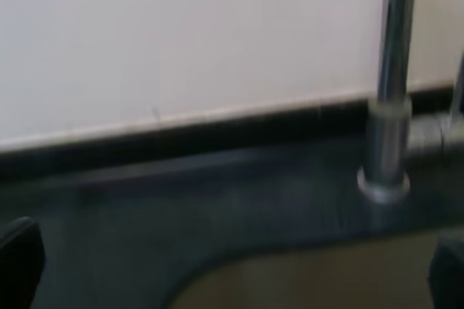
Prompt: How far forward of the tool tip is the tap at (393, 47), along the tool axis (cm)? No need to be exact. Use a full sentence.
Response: Along the gripper's pointing direction, the tap at (393, 47) lies ahead of the fingertips by 23 centimetres.

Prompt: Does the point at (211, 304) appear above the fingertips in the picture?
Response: No.

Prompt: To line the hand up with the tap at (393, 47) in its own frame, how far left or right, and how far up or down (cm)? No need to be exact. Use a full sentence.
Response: In the end effector's frame, pointing the fingers straight at the tap at (393, 47) calls for a shift of 12 centimetres to the right and 3 centimetres down.

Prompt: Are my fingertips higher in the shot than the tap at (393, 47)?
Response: No.

